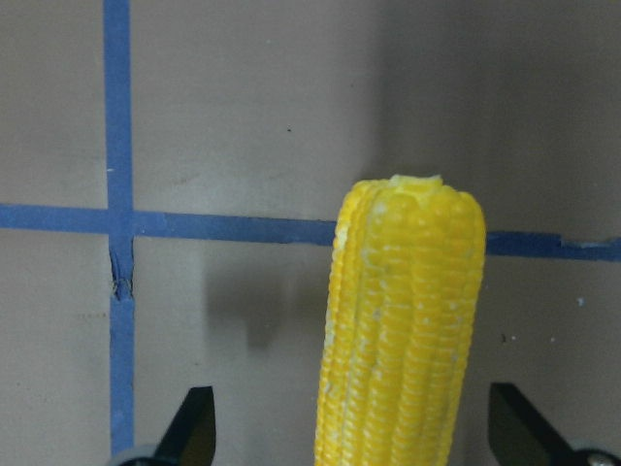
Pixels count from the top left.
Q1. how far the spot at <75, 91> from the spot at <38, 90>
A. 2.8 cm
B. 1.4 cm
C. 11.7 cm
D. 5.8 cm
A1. B.

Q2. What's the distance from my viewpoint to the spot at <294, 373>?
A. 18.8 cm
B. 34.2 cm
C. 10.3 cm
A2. A.

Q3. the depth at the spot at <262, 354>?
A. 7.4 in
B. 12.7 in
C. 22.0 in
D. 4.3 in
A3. A.

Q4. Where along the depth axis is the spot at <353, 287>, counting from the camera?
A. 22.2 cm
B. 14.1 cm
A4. B.

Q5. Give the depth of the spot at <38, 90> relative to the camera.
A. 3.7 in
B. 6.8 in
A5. B.

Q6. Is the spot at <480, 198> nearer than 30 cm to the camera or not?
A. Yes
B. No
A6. A.

